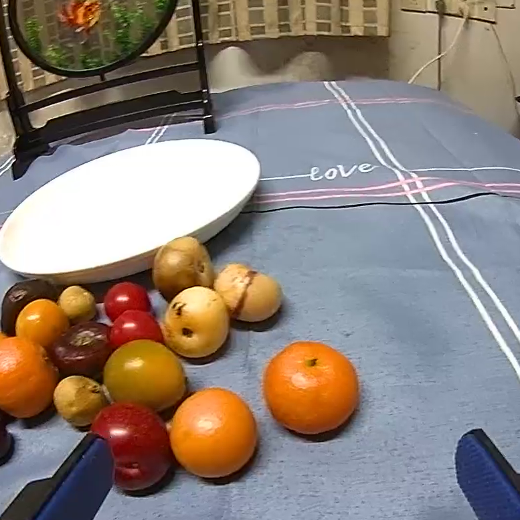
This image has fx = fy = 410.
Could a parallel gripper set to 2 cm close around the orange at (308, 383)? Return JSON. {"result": false}
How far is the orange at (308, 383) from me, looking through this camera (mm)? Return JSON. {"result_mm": 174}
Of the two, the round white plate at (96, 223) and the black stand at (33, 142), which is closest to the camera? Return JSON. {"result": "round white plate"}
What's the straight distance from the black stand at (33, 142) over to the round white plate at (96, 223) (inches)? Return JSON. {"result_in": 16.3}
